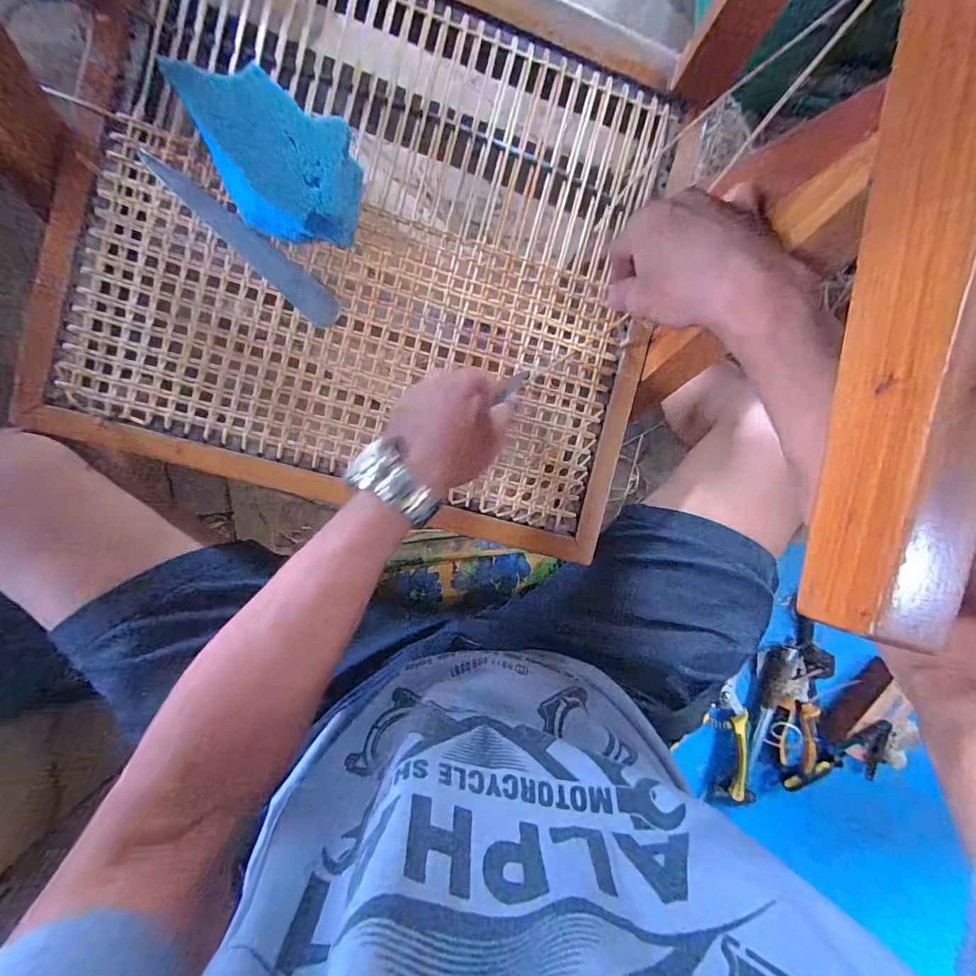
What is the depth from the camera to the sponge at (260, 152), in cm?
33.3
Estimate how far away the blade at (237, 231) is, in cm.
36.3
